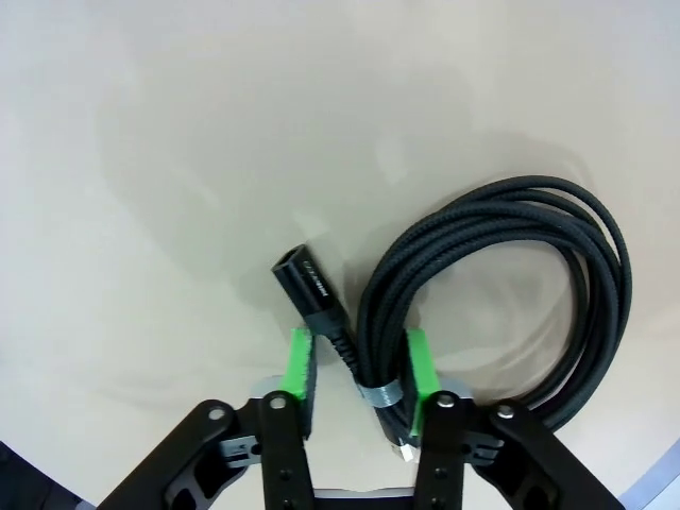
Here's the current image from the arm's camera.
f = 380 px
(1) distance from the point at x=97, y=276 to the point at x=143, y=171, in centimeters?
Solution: Best guess: 5.5 cm.
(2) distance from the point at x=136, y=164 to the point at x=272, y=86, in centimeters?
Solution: Best guess: 6.0 cm.
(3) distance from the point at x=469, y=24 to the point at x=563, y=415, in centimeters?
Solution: Best guess: 17.3 cm.
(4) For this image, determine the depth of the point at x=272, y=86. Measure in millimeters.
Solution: Roughly 122 mm from the viewpoint.
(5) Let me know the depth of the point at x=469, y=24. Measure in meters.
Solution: Approximately 0.112 m.
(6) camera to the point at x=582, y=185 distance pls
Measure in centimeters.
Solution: 13.2 cm from the camera.
